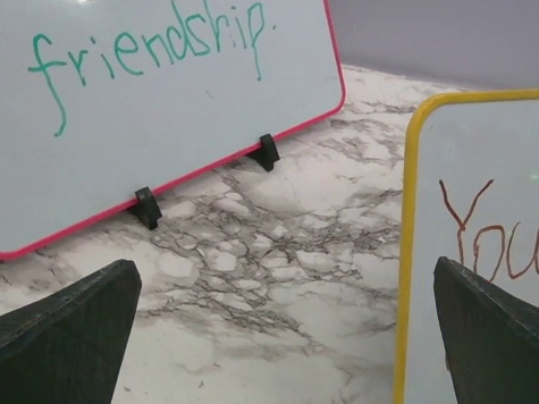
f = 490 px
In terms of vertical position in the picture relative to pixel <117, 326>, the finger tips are further up.
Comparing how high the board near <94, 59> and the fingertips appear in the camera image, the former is higher.
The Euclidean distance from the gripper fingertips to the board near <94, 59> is 34.3 centimetres.
